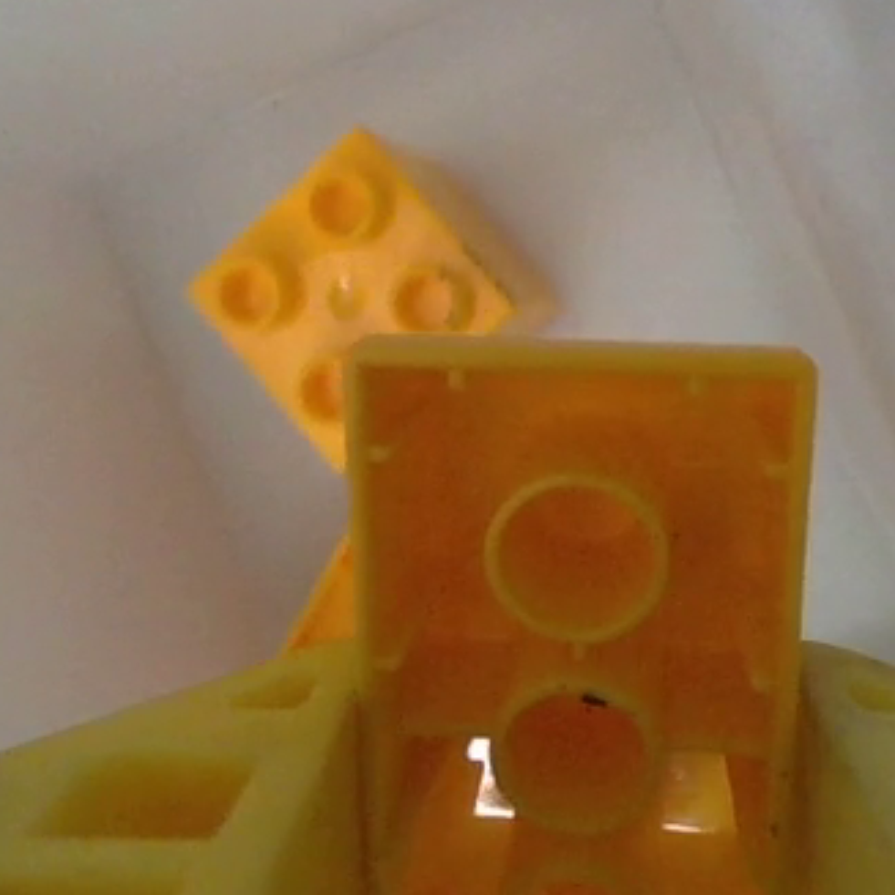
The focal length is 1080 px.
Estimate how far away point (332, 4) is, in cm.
14.7
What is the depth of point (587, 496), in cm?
8.0
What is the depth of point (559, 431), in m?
0.079
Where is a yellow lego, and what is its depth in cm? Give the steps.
Pixel: (581, 513)
Opposite edges: (362, 648), (797, 661)
Apparent size = √((797 - 362)² + (661 - 648)²) = 435 px
Real size ≈ 3.2 cm
Distance from the camera = focal length × real size / apparent size = 1080 × 3.2 / 435 = 7.9 cm
